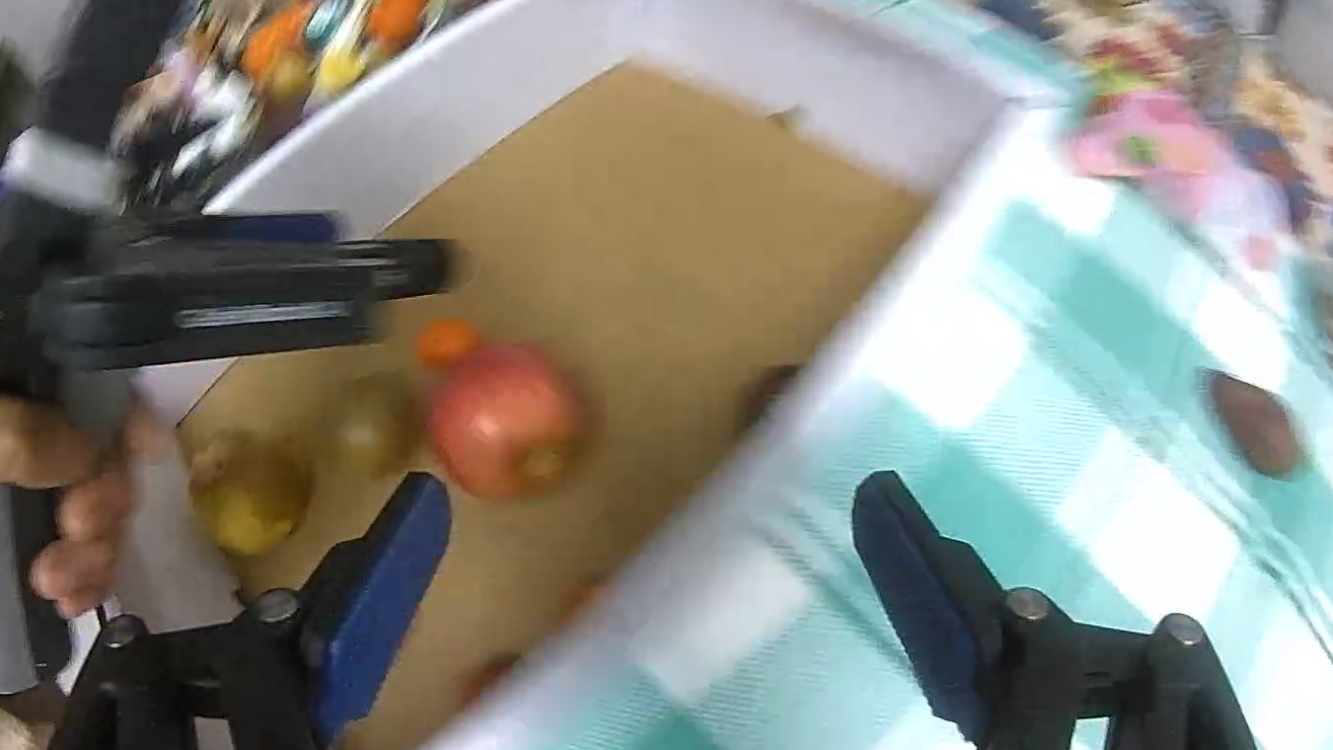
To grasp the red apple, the gripper must open about 65 mm.
The red apple at (506, 419) lies at a distance from the green checked cloth at (1083, 449) of about 277 mm.
In camera coordinates, the red apple has a depth of 229 mm.
